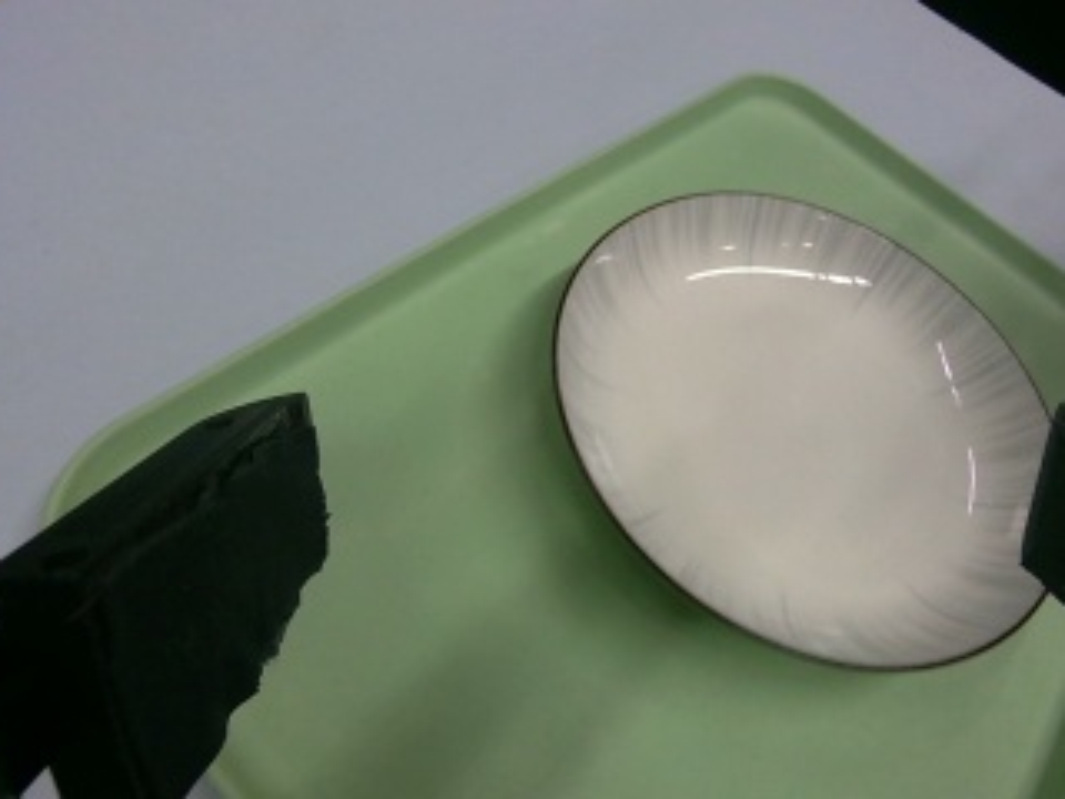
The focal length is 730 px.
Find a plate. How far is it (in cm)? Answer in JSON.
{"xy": [803, 407], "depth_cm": 26.8}
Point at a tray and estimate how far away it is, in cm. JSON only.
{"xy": [504, 667], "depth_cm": 19.9}
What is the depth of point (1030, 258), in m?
0.349
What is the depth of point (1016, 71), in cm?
47.6
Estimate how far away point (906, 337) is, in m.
0.290
